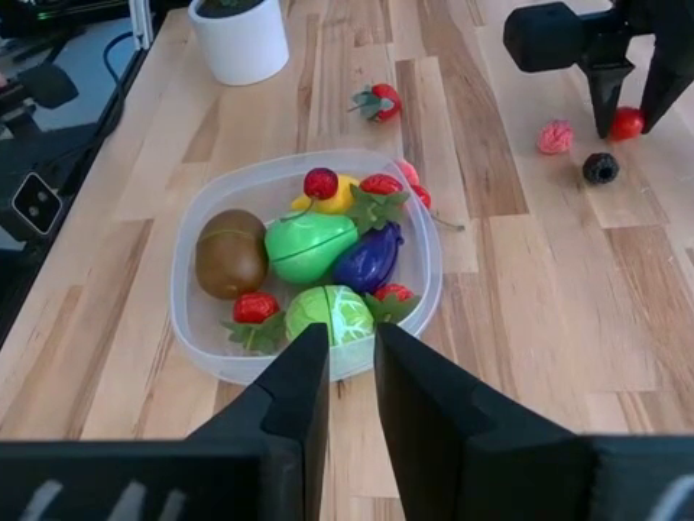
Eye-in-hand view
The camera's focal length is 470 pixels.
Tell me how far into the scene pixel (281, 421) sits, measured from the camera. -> about 6.2cm
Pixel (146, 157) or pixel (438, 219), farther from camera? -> pixel (146, 157)
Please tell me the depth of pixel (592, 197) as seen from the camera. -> about 35.9cm
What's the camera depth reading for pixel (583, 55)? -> about 33.6cm
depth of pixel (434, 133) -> about 42.7cm
